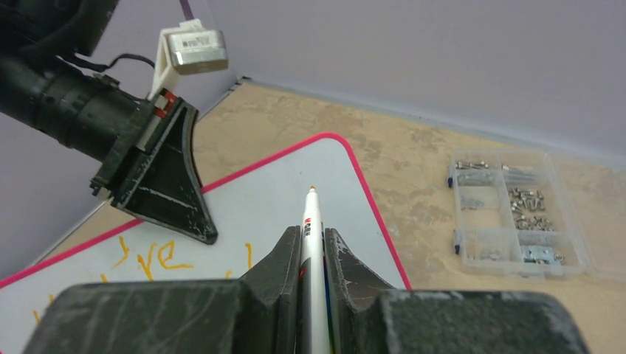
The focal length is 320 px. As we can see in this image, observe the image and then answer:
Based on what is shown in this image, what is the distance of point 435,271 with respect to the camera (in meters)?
0.433

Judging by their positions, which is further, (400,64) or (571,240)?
(400,64)

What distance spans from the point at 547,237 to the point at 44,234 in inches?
34.24

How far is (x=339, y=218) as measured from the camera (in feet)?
1.015

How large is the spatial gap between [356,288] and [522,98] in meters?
0.560

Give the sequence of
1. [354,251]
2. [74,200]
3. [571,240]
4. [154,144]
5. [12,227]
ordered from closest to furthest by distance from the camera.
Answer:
[154,144]
[354,251]
[571,240]
[12,227]
[74,200]

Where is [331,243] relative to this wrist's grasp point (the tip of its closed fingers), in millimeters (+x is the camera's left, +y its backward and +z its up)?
(-6, 28, 3)

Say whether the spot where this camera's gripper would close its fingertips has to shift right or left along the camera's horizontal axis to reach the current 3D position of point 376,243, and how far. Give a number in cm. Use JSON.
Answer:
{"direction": "right", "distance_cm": 5.8}

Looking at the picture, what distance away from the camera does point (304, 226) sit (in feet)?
0.464

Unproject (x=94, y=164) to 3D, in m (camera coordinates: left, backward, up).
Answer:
(0.470, -0.662, 0.035)

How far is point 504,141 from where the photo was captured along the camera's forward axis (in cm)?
56.1

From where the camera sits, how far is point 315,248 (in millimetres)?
121

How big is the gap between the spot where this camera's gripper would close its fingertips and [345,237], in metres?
0.168

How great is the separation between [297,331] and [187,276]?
222 millimetres

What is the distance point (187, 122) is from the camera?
0.252 metres

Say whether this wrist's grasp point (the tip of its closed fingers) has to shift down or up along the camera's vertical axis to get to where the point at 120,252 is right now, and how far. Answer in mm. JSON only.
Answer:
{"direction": "down", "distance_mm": 35}

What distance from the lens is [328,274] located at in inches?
4.03

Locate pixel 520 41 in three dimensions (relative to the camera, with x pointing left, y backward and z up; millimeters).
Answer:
(-290, -455, 201)

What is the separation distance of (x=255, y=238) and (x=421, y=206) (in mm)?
305

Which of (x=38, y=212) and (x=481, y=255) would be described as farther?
(x=38, y=212)

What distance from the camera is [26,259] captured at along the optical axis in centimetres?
61.4

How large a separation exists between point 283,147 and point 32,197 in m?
0.479

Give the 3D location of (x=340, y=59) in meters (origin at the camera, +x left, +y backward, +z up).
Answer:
(-0.045, -0.662, 0.253)

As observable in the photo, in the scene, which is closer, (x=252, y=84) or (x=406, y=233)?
(x=406, y=233)

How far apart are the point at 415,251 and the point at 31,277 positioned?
42.3 cm

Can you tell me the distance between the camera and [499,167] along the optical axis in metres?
0.507

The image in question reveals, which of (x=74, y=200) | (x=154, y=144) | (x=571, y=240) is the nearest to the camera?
(x=154, y=144)
